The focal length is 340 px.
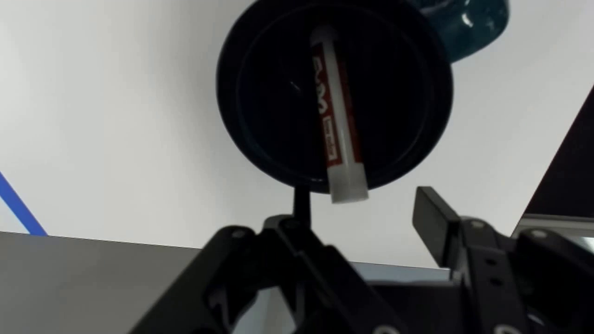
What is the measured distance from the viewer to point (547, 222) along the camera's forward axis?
4.229 feet

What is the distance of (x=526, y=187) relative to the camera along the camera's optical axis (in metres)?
0.270

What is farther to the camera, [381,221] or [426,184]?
[381,221]

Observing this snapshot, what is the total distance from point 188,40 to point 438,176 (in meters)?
0.214

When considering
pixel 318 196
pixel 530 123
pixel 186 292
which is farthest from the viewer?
pixel 318 196

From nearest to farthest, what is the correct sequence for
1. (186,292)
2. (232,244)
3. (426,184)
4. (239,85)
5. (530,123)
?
(186,292) → (232,244) → (239,85) → (530,123) → (426,184)

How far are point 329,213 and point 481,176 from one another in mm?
130

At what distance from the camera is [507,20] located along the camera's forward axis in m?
0.136

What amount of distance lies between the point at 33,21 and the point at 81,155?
0.118 m

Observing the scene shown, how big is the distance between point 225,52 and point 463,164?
20.6cm

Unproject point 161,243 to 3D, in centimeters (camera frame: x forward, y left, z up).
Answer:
(38.3, 15.5, -8.4)

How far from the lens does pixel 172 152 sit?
296 millimetres

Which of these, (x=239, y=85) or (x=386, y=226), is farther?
(x=386, y=226)

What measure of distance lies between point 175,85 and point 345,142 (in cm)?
15.5

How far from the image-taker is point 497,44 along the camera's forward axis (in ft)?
0.681

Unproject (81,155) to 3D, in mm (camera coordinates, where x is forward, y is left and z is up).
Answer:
(311, 198, 12)

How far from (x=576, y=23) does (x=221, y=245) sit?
230mm

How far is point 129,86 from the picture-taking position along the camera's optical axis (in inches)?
10.22

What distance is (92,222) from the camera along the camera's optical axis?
373 millimetres

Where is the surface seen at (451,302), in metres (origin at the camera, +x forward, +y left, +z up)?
(0.089, -0.040, -0.035)

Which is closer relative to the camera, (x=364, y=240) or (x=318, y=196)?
(x=318, y=196)

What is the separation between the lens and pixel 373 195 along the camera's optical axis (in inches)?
11.71

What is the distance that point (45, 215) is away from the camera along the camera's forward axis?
37.5 cm
